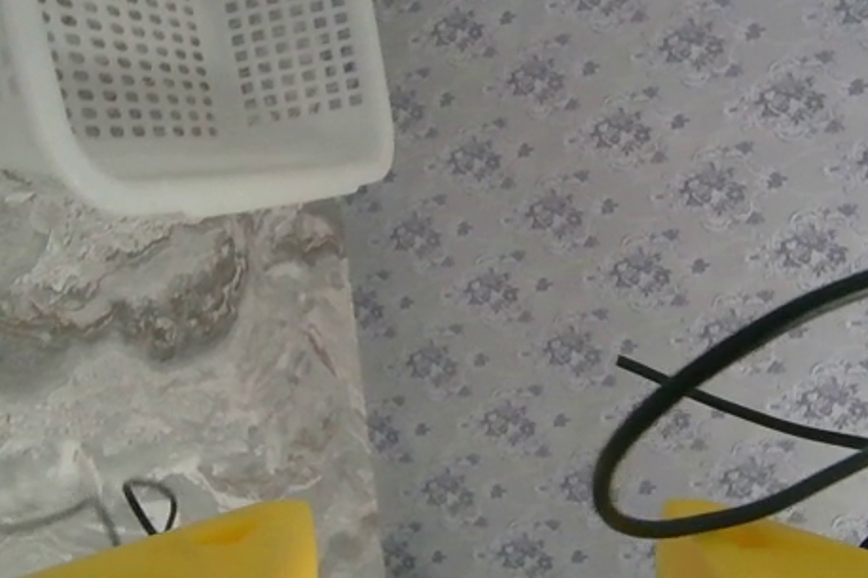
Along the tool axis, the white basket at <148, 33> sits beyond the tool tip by 373 mm.
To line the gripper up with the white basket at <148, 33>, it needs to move 195 mm to the left.
